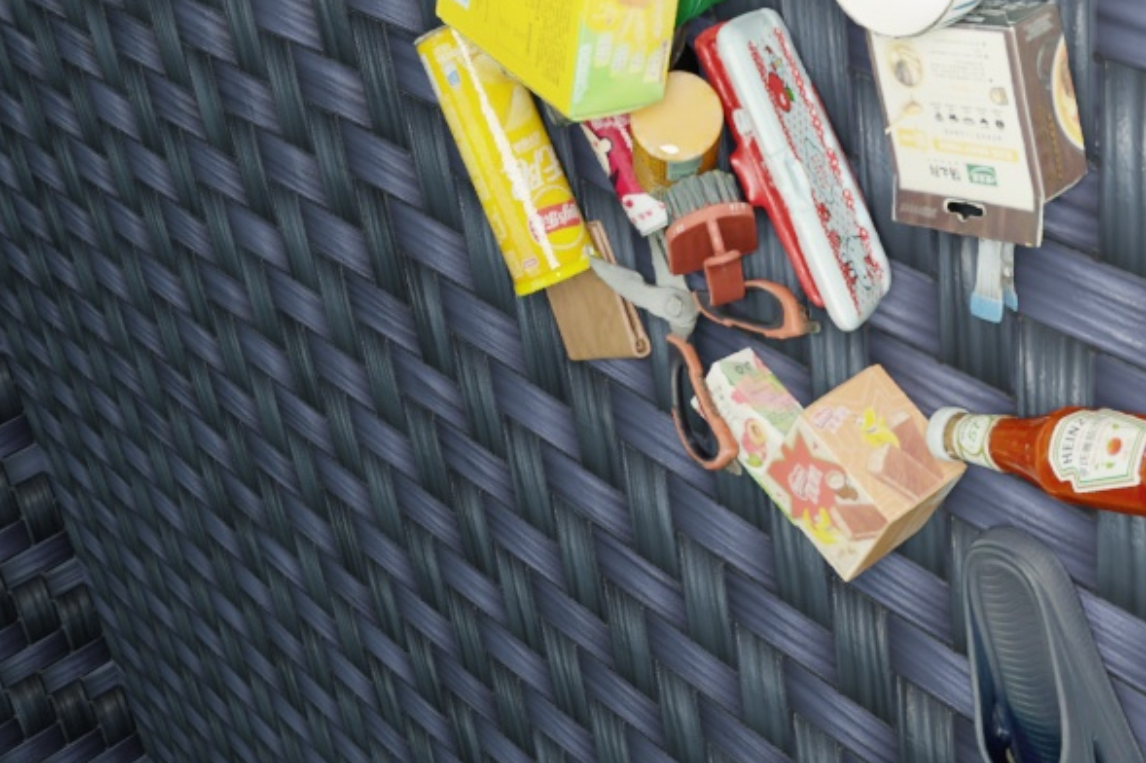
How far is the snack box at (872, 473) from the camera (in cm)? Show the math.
Edge pixels: (792, 521), (924, 415)
Real size across the view ≈ 11.4 cm
Size in the image = √((924 - 792)² + (521 - 415)²) = 169 px
Focal length ≈ 1790 px
Distance from the camera = focal length × real size / size in the image = 1790 × 11.4 / 169 = 120.7 cm
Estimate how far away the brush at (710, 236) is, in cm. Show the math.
Edge pixels: (713, 169), (713, 305)
Real size across the view ≈ 9.0 cm
Size in the image = 305 - 169 = 136 px
Distance from the camera = focal length × real size / size in the image = 1790 × 9.0 / 136 = 118.5 cm
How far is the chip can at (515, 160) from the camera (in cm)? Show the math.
Edge pixels: (446, 26), (552, 286)
Real size across the view ≈ 21.6 cm
Size in the image = √((552 - 446)² + (286 - 26)²) = 281 px
Distance from the camera = focal length × real size / size in the image = 1790 × 21.6 / 281 = 137.6 cm
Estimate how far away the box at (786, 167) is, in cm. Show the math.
Edge pixels: (727, 19), (861, 324)
Real size across the view ≈ 20.9 cm
Size in the image = √((861 - 727)² + (324 - 19)²) = 333 px
Distance from the camera = focal length × real size / size in the image = 1790 × 20.9 / 333 = 112.3 cm
